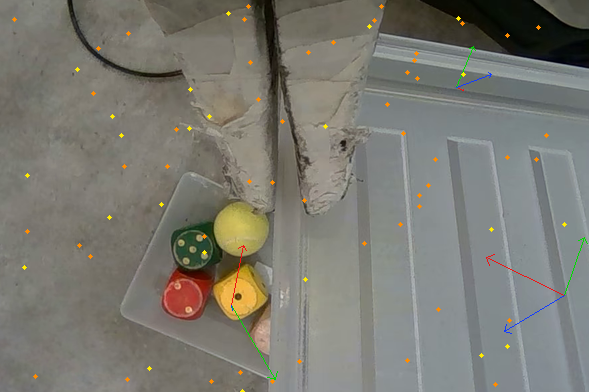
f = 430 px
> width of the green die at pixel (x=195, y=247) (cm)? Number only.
5.2
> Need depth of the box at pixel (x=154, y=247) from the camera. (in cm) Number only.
48.0
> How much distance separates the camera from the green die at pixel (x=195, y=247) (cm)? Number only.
50.0
